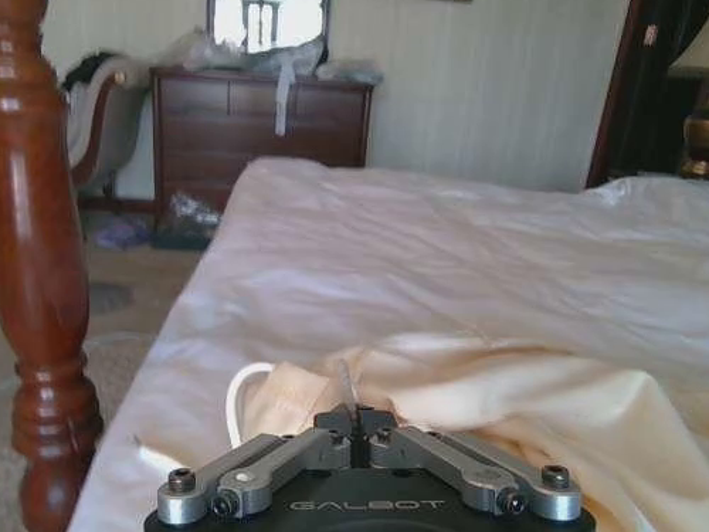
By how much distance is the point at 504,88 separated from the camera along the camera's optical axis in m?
3.632

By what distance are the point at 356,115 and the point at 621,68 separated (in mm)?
1739

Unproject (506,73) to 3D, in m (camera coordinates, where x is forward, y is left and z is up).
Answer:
(3.605, -0.946, 1.200)

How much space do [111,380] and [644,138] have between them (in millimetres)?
3425

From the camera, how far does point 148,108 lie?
3258 mm

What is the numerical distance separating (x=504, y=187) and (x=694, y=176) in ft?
4.570

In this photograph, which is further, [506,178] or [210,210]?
[506,178]

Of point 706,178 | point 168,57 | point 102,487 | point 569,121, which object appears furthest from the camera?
point 569,121

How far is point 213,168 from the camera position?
3.077 meters

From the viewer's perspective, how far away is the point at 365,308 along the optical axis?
64.2cm

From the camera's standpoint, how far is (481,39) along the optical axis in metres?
3.525

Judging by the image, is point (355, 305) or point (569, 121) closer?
point (355, 305)

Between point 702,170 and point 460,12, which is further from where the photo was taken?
point 460,12

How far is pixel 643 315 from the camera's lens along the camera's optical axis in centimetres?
74.1

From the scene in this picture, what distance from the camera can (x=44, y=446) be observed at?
0.628m

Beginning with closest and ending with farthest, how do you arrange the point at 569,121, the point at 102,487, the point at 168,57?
the point at 102,487, the point at 168,57, the point at 569,121

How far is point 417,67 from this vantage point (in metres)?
3.526

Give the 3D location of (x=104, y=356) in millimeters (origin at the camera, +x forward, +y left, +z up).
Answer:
(1758, 814, -295)

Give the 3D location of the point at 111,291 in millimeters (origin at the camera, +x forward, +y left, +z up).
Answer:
(2261, 1011, -106)

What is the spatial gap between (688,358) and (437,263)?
0.338 m

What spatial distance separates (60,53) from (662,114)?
364.1cm

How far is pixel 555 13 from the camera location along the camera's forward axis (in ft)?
11.597

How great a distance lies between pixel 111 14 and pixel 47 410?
3.217 m
